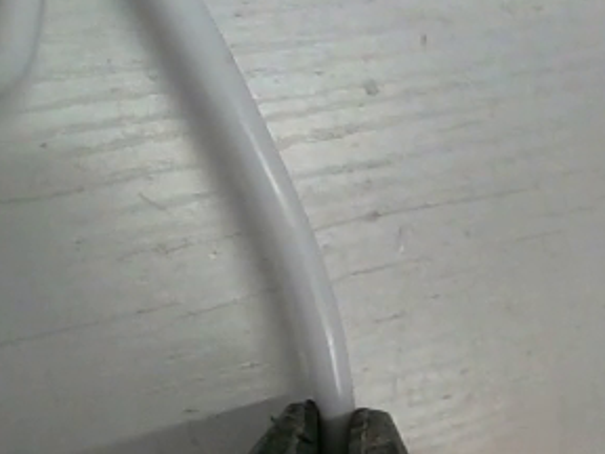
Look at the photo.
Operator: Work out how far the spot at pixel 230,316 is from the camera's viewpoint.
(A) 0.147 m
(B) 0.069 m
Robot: (A)
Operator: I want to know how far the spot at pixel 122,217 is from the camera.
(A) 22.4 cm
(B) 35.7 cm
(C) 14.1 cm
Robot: (C)
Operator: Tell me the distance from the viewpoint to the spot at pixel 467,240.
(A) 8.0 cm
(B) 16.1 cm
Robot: (B)
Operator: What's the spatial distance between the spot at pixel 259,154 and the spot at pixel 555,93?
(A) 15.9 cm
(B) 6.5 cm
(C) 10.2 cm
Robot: (B)
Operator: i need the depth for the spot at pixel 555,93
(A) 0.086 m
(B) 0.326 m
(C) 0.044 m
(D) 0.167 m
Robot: (D)
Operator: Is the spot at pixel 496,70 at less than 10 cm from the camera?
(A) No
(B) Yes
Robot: (A)
